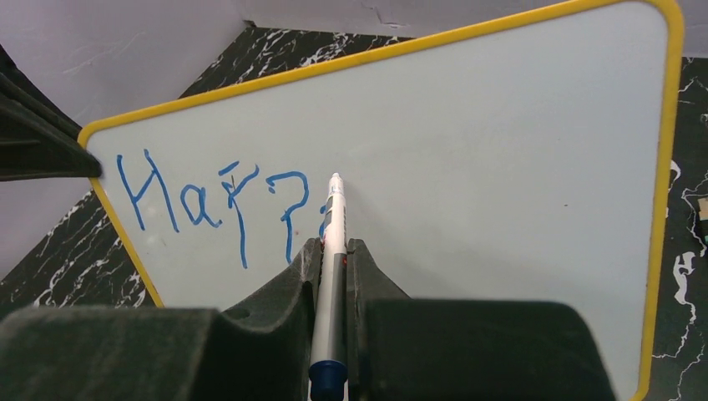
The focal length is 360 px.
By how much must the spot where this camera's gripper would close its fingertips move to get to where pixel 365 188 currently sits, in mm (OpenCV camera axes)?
(14, -27, 67)

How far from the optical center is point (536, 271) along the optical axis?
0.220 meters

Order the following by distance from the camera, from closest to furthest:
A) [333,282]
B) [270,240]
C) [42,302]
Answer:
[333,282] < [270,240] < [42,302]

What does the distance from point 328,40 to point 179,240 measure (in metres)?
0.553

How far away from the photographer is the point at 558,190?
200 mm

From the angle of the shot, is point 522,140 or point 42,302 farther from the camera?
point 42,302

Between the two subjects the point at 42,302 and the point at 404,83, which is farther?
the point at 42,302

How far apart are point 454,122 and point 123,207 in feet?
0.740

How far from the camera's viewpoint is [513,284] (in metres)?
0.226

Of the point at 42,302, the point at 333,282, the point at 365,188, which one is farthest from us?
the point at 42,302

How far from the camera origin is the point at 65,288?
51.0 cm

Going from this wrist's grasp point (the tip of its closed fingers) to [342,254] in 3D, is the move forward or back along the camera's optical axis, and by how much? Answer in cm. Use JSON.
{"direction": "back", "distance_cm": 2.4}

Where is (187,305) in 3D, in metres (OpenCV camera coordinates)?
(-0.127, 0.077, 0.274)

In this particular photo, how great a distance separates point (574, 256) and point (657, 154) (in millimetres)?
68

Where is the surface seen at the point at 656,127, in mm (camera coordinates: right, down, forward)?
(153, -39, 180)

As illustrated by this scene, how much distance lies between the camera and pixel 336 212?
0.518ft

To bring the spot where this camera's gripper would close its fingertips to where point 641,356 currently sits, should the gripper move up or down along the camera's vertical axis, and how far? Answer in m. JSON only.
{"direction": "down", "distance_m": 0.082}

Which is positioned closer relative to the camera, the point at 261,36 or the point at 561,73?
the point at 561,73

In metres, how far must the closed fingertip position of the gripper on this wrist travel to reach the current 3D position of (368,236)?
0.081

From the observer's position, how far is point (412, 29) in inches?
24.66

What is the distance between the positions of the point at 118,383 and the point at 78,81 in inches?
30.32

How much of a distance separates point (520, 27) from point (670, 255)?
288mm

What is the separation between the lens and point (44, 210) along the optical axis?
62.5 cm

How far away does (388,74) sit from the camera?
189mm

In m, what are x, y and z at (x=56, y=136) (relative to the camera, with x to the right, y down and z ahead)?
(-0.184, -0.042, 0.221)

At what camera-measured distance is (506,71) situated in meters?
0.180

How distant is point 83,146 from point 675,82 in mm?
337
